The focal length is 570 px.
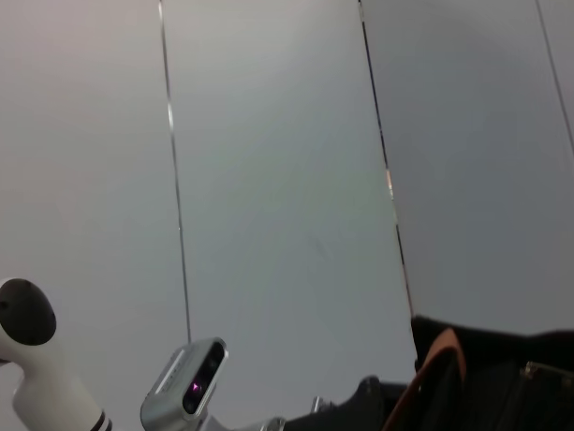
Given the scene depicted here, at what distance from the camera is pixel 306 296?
3.007 feet

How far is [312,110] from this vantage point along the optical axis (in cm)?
98.5

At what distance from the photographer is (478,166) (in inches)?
31.21

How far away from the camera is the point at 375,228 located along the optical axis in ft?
3.199

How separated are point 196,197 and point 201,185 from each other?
2.0cm

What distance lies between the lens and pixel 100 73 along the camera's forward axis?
88.0cm

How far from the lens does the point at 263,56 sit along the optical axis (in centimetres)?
97.3

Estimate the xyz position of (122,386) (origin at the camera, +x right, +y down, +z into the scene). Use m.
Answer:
(-0.233, 0.242, 0.810)

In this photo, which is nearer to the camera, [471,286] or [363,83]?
[471,286]

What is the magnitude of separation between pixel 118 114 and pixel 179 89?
104mm

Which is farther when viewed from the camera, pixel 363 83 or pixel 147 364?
pixel 363 83

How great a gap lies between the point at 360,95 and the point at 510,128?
1.129 ft

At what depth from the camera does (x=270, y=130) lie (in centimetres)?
95.1

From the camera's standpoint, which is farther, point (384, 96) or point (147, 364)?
point (384, 96)

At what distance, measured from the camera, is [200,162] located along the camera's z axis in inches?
35.52

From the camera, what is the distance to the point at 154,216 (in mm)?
866

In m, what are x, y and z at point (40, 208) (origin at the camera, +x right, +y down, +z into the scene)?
(-0.352, -0.010, 0.822)

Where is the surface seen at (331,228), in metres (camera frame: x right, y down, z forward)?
(0.076, 0.021, 0.953)

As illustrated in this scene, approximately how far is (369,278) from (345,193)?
15.1 centimetres

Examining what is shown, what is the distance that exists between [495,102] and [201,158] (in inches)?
17.42

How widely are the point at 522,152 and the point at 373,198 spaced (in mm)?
309
